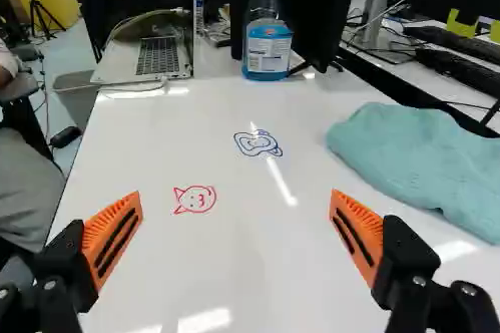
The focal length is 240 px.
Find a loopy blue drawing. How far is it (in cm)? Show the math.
Location: (256, 143)
Edges: (235, 142), (277, 142)
Apparent span = 277 - 235 = 42 px
True span ≈ 6.6 cm
Distance from the camera = focal length × true span / apparent span = 240 × 6.6 / 42 = 37.7 cm
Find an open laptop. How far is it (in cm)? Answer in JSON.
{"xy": [157, 56], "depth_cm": 63.1}
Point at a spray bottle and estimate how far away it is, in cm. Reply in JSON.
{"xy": [267, 45], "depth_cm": 50.9}
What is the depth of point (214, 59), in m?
0.662
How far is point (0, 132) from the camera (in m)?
0.637
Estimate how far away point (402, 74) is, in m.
0.579
